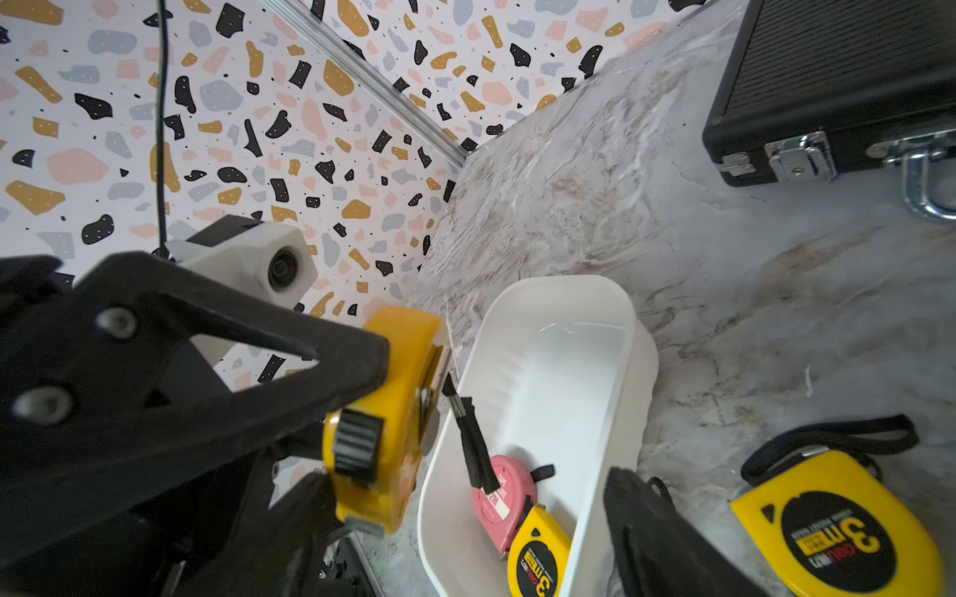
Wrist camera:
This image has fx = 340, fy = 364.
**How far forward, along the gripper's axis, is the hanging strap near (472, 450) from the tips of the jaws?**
4.2 cm

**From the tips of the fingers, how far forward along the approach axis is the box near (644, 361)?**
12.3 cm

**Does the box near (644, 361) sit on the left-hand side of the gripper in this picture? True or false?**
false

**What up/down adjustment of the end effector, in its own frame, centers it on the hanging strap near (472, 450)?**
3.6 cm down

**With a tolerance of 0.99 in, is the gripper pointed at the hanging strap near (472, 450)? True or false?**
false

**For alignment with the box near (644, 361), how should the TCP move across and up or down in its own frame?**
11.6 cm right, 5.1 cm down

